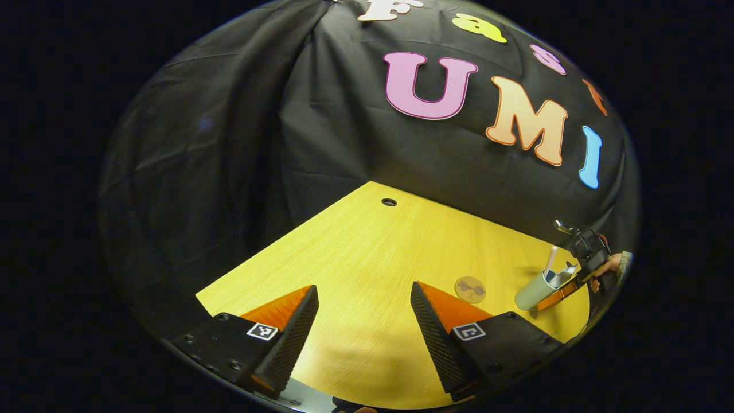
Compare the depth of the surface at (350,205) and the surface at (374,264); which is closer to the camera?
surface at (374,264)
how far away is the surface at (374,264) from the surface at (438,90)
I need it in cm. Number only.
63.8
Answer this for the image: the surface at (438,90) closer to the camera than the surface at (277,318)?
no
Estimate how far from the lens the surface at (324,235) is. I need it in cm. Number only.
44.9
